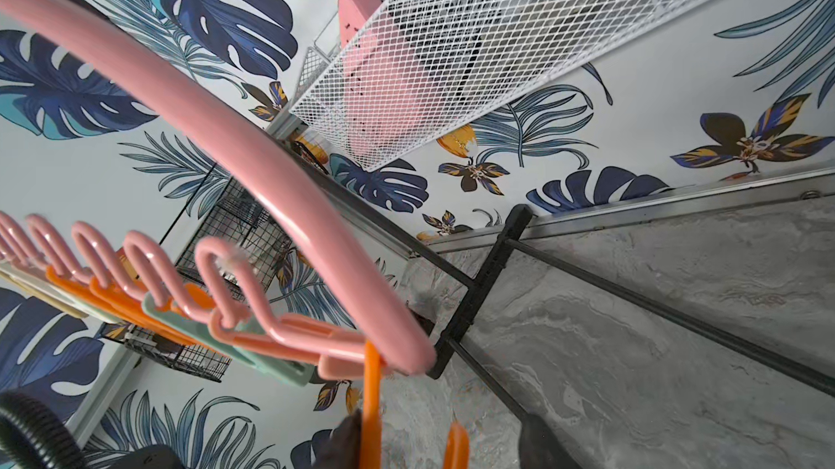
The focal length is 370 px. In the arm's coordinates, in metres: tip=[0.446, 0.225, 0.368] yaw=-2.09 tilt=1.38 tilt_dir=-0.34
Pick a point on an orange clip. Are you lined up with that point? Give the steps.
Orange clip: at (370, 406)
Spot straight below the gripper: (446, 437)
Offset right in the picture ≈ -0.005 m
Offset up in the picture ≈ 0.002 m
Picture right, in the arm's axes = (cos(yaw), sin(yaw)) = (cos(-2.09), sin(-2.09)) = (-0.496, -0.868)
Picture up, in the arm's axes = (-sin(yaw), cos(yaw)) = (0.868, -0.496)
Move = offset right * picture right + offset up * picture up = -0.005 * (-0.496, -0.868) + 0.002 * (0.868, -0.496) = (0.004, 0.003) m
Goal = tip + move = (0.446, 0.225) + (0.004, 0.003) = (0.450, 0.228) m
Length of the move = sqrt(0.004^2 + 0.003^2) = 0.005 m
Lined up (within 0.02 m)? 0.005 < 0.02, so yes
